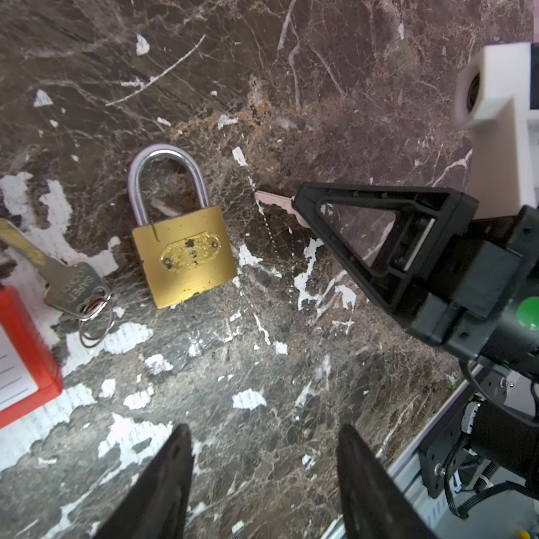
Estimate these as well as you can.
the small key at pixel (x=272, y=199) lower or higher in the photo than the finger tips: higher
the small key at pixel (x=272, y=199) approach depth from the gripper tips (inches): 5.3
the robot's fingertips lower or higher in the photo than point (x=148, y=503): higher
